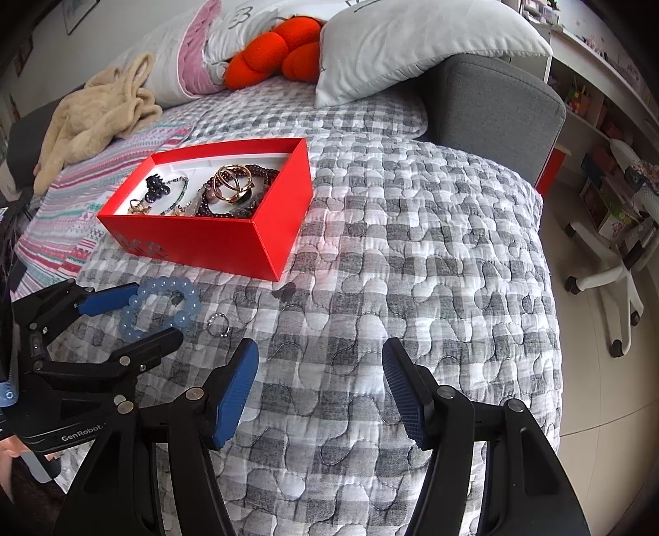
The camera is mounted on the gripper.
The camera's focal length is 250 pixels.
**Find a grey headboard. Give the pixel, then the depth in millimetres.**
494,111, 217 mm

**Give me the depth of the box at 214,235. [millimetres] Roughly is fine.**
139

